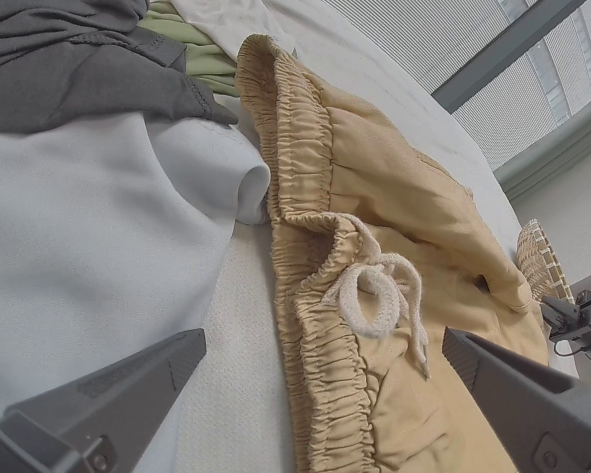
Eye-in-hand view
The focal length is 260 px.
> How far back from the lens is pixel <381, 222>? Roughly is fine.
15 cm.
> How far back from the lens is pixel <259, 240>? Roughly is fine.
13 cm.
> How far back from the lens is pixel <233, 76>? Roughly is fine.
17 cm.
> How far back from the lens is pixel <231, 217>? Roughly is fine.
11 cm.
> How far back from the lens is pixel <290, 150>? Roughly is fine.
12 cm.
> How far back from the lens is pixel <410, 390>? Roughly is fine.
12 cm.
